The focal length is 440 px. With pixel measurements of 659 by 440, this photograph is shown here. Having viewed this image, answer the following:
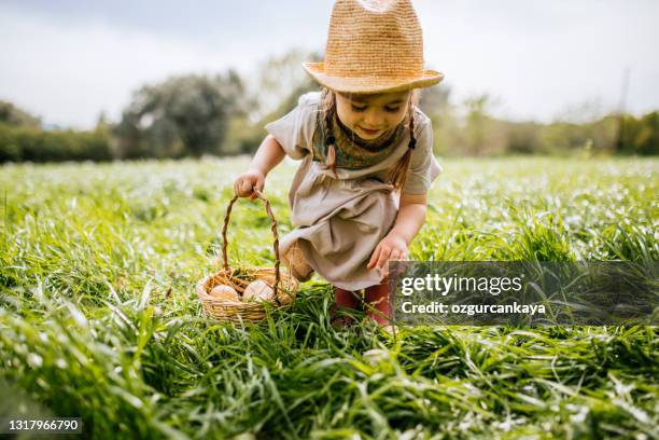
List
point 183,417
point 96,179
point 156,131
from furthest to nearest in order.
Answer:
1. point 156,131
2. point 96,179
3. point 183,417

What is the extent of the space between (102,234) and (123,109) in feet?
101

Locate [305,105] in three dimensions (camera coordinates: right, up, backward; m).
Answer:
(-0.12, 0.58, -2.22)

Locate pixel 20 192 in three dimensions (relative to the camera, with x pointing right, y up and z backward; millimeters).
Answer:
(-3712, 330, -5254)

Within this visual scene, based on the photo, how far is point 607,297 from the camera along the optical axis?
2221 mm

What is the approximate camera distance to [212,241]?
11.0 feet

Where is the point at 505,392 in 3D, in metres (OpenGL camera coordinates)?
(0.63, -0.61, -1.56)

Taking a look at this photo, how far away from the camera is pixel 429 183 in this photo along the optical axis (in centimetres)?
228

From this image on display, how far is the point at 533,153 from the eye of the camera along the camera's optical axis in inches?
806

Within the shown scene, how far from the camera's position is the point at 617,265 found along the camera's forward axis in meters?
2.32

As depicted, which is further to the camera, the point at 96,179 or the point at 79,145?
the point at 79,145

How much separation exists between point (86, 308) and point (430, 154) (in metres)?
1.81

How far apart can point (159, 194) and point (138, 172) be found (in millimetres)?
4218

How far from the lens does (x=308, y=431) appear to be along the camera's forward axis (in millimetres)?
1470

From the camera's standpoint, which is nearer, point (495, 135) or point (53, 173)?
point (53, 173)

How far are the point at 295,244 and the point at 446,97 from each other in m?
30.3

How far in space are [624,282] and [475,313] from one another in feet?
2.65

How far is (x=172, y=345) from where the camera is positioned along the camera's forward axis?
6.05 feet

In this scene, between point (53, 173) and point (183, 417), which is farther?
point (53, 173)

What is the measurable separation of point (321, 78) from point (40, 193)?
4.69 meters

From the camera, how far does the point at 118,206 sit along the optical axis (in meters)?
4.01

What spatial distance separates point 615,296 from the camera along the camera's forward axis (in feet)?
7.29

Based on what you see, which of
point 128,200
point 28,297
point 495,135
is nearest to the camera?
point 28,297
